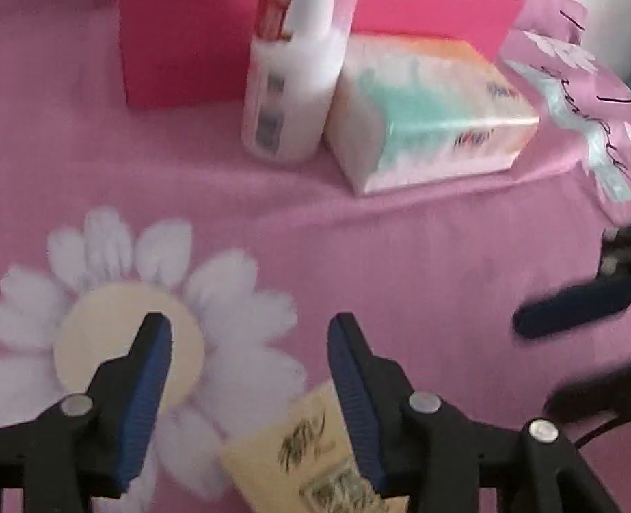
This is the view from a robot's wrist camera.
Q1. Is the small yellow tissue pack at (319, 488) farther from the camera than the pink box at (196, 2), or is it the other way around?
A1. the pink box

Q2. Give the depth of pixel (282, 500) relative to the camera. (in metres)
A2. 0.119 m

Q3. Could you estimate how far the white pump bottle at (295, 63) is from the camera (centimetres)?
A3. 17.0 cm

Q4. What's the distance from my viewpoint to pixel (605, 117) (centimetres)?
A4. 36.3 cm

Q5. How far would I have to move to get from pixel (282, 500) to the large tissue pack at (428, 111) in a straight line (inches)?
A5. 7.0 in

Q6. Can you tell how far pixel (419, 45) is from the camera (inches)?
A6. 8.9 in

